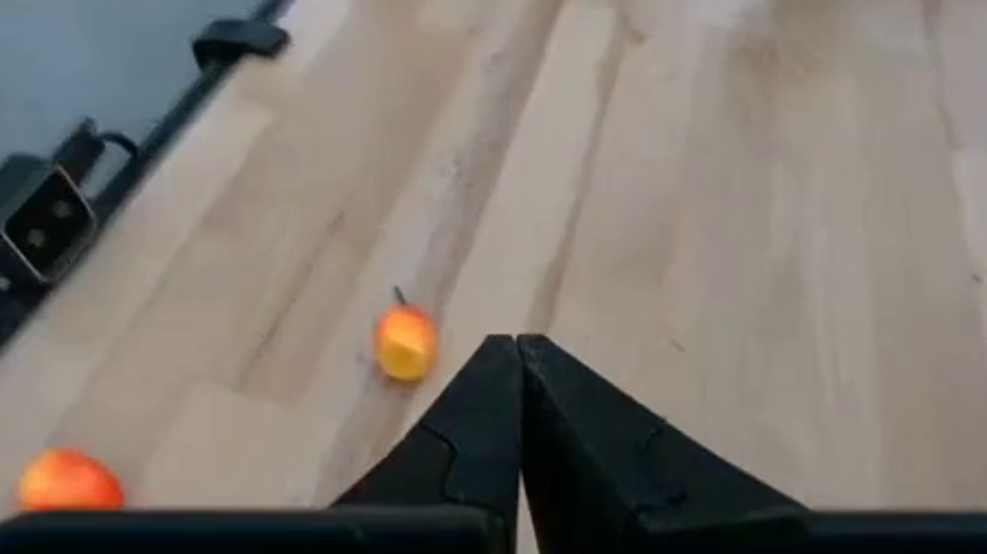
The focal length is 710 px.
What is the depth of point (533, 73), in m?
0.440
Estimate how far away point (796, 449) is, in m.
0.284
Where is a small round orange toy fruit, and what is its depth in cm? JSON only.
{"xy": [67, 480], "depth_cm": 25.6}
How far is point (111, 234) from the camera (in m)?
0.362
